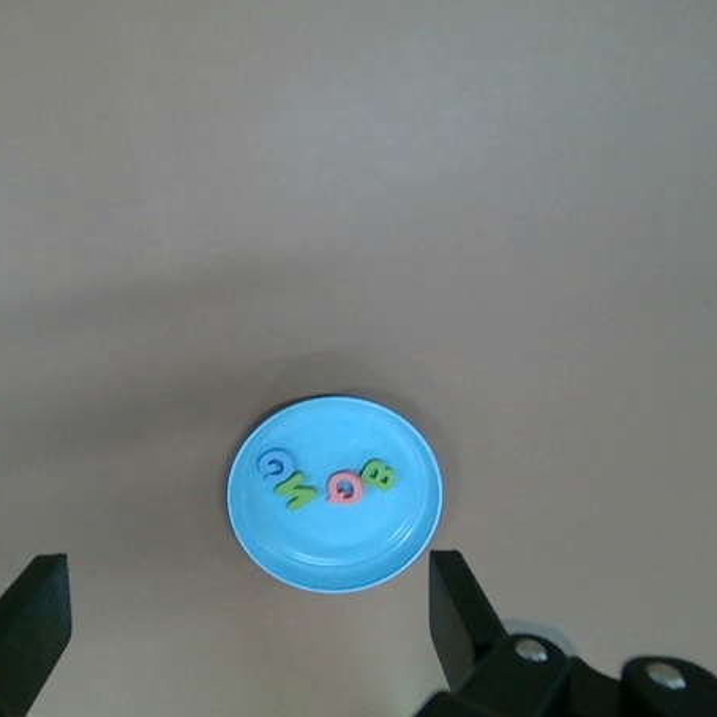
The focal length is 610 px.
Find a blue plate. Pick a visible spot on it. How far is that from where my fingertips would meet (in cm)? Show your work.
Where the fingertips would meet: at (249, 562), depth ≈ 16.4 cm
Blue plate: at (337, 488), depth ≈ 57.8 cm
Forward = object depth - fingertip depth = 57.8 - 16.4 = 41.4 cm
Right of the fingertips ≈ 5.6 cm
Down from the fingertips ≈ 8.0 cm
Total distance = √(forward² + right² + down²) = √(41.4² + 5.6² + 8.0²) = 42.5 cm
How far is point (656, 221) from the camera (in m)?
0.526
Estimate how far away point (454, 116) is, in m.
0.507
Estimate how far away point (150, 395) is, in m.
0.567
